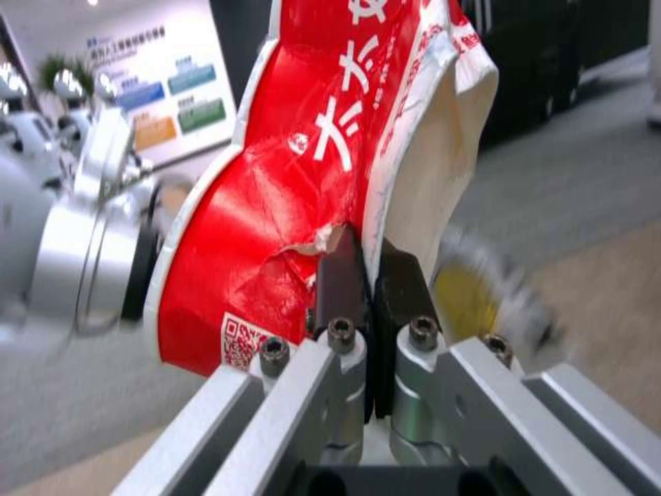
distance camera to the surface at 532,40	6 feet
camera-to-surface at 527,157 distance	5 feet
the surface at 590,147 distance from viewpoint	5 feet
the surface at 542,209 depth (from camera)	4 feet
